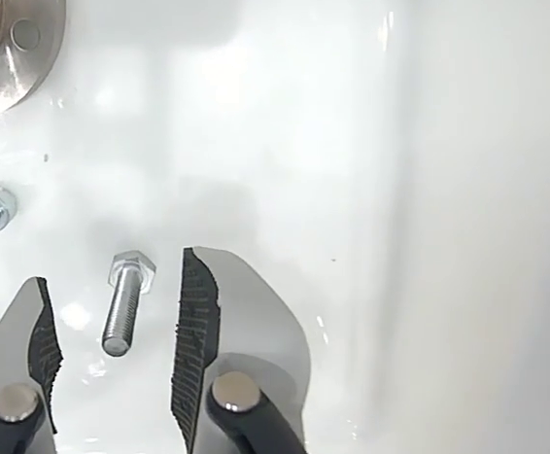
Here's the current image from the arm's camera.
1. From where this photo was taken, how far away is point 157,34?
4.8 inches
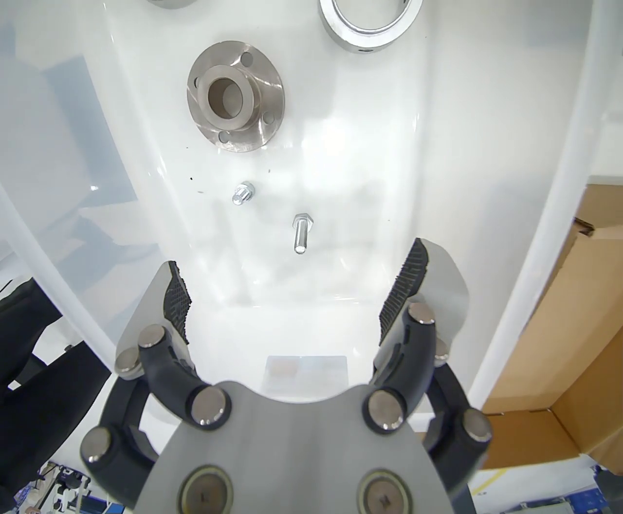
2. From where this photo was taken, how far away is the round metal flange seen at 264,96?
5.1 inches
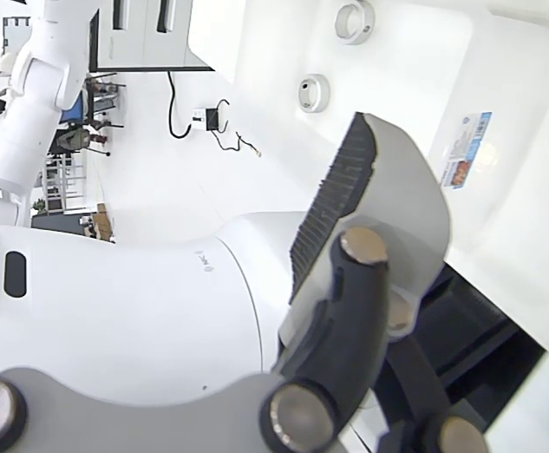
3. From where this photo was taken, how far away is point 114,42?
38.9 inches
